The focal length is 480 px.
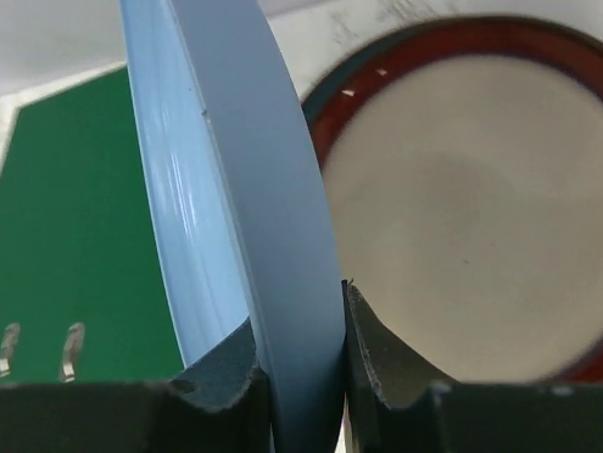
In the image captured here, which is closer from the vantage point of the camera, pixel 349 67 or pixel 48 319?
pixel 349 67

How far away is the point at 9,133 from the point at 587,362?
58.1 cm

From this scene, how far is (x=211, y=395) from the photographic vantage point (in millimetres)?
69

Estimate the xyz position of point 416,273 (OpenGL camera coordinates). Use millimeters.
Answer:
(60, -25, -248)

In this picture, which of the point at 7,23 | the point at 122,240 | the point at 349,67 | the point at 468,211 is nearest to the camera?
the point at 468,211

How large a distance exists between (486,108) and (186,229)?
0.531 feet

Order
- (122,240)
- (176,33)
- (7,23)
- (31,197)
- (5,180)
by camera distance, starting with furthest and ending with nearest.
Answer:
(5,180), (31,197), (7,23), (122,240), (176,33)

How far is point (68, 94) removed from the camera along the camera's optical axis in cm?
46.2

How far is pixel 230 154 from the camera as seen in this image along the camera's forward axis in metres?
0.07

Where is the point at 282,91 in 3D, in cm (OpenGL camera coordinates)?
(-0.4, 2.6, -9.2)

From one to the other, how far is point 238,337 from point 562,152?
7.19 inches

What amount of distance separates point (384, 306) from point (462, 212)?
0.213ft

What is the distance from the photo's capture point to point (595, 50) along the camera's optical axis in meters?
0.20

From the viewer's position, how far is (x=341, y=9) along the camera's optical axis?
33.1cm

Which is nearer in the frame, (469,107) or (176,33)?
(176,33)

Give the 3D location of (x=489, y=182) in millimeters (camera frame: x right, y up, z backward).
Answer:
(92, 22, -230)

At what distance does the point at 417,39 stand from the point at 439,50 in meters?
0.01

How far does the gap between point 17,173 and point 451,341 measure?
434mm

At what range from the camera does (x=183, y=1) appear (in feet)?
0.26

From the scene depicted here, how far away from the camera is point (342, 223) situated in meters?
0.28

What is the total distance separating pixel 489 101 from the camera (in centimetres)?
23.4

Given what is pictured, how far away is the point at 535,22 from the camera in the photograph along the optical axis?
0.711 feet

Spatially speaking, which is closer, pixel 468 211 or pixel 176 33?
pixel 176 33
